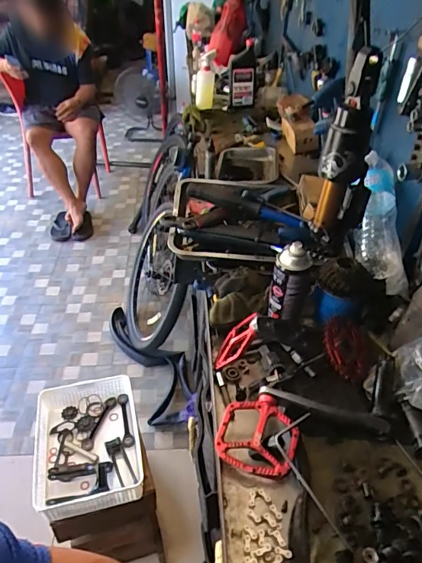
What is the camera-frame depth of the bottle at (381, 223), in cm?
91.7
